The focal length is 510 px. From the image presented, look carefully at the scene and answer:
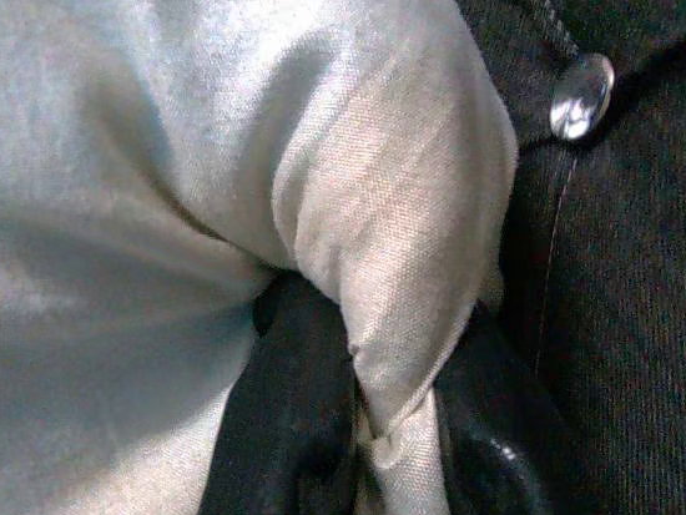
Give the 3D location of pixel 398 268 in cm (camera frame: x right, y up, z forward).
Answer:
(0.7, -0.1, 6.0)

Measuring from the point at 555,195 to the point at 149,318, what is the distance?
73 millimetres

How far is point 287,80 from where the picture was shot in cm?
6.0

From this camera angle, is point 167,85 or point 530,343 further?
point 530,343

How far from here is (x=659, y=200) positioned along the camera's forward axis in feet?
0.262

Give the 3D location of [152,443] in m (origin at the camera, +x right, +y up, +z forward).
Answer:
(-0.030, -0.029, 0.078)

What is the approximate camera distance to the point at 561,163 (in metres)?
0.093

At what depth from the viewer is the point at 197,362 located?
82 mm

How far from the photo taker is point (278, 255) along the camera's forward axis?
7.6cm

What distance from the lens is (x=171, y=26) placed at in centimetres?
6.2

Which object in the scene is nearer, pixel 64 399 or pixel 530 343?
pixel 64 399

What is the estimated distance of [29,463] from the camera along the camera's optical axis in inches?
2.86

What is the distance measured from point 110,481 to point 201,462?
15mm

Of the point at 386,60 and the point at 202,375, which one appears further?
the point at 202,375

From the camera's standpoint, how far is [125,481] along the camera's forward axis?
7.5 centimetres

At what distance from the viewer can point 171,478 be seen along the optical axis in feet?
0.242

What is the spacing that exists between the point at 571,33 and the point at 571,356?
5.7 cm

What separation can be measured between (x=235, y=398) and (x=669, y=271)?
66mm

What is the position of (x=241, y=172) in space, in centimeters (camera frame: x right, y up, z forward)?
(-1.3, 1.1, 6.4)

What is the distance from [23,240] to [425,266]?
0.159 ft
